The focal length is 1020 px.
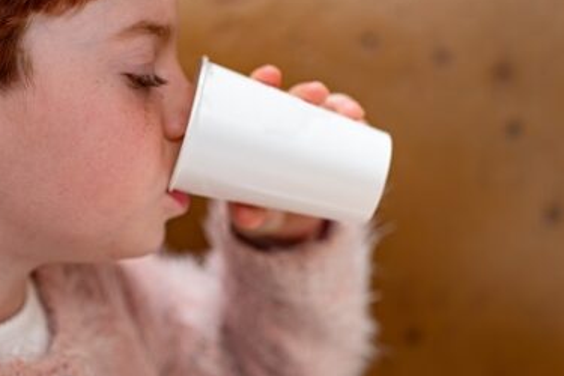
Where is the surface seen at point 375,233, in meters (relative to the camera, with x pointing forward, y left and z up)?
(1.14, -0.10, -0.05)

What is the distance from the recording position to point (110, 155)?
29.7 inches

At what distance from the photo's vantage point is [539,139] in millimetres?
1125

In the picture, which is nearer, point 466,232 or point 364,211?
point 364,211

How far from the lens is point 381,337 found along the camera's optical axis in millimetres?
1180

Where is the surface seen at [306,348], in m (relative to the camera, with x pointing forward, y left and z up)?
(1.06, -0.02, -0.17)

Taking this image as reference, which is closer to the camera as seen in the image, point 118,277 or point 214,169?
point 214,169

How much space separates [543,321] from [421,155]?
229mm

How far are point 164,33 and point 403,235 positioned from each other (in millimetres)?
478

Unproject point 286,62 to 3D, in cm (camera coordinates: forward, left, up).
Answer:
(114, 0, 14)

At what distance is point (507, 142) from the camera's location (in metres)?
1.13

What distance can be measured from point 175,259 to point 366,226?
0.70 feet

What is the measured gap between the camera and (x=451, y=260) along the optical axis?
1.16 metres

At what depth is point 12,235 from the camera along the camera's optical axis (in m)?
0.79

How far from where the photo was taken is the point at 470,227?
1151 millimetres

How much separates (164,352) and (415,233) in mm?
313

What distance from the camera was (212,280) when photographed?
1.10 m

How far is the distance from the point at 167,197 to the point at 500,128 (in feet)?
1.50

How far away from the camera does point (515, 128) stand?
1126 mm

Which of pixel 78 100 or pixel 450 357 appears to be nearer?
pixel 78 100

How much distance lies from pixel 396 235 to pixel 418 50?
206 mm
